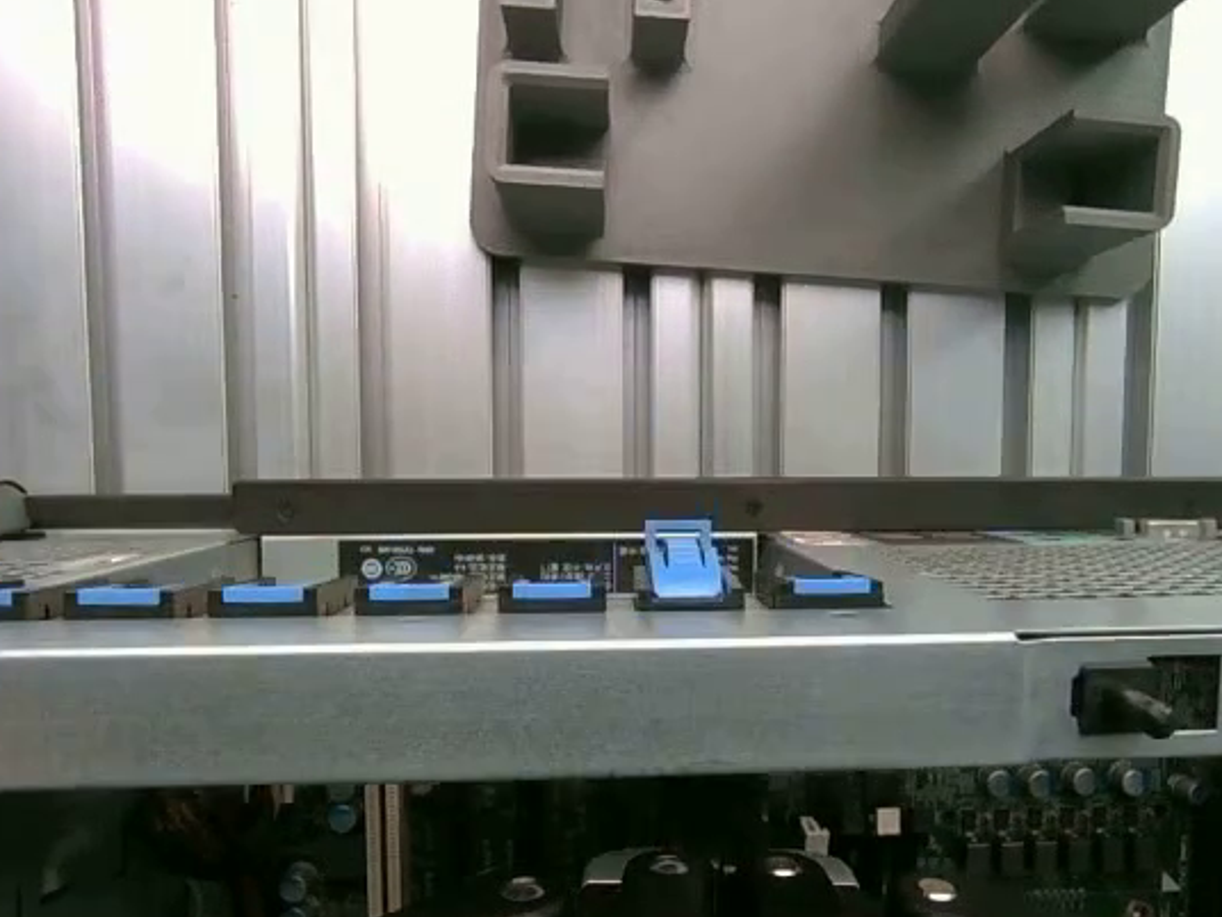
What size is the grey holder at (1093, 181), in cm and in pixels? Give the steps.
Real span ≈ 4.6 cm
Edge pixels: (1004, 196), (1172, 196)
Span in the image = 1172 - 1004 = 168 px
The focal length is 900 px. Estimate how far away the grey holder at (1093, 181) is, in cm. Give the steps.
Distance = focal length * real span / span in the image = 900 * 4.6 / 168 = 24.6 cm
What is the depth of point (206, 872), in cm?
19.3
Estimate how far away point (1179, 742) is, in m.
0.115
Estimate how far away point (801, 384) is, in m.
0.275
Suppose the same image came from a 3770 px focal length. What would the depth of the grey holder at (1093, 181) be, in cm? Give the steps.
Distance = focal length * real span / span in the image = 3770 * 4.6 / 168 = 103.2 cm
